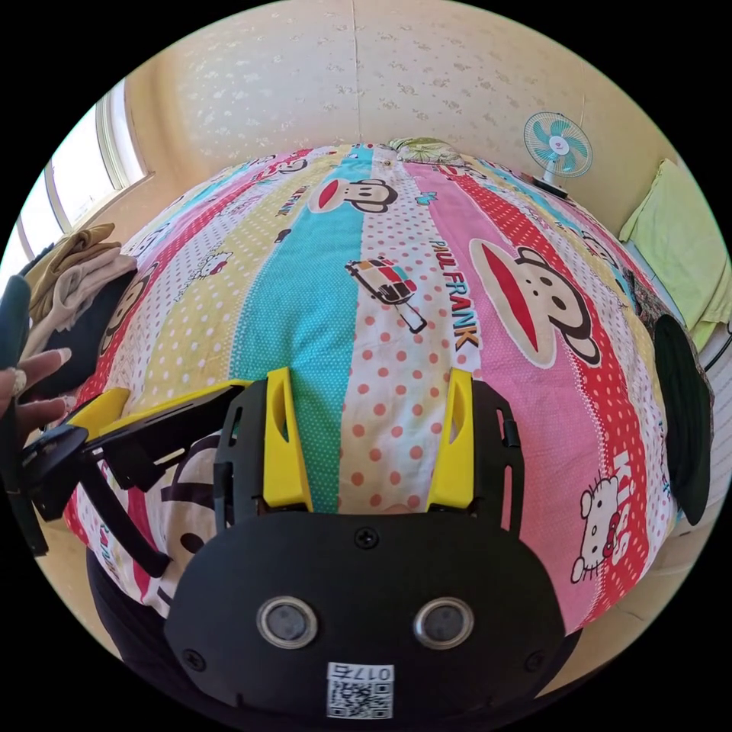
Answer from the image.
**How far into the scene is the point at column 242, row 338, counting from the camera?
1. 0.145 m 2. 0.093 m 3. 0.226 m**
1.

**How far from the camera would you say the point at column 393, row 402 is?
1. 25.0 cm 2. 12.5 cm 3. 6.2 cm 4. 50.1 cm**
2.

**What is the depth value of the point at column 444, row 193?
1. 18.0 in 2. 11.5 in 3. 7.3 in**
2.

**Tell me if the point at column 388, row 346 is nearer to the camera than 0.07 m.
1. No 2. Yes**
1.

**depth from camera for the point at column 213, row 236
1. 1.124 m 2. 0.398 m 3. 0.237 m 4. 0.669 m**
3.

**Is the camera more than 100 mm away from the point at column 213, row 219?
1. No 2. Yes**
2.

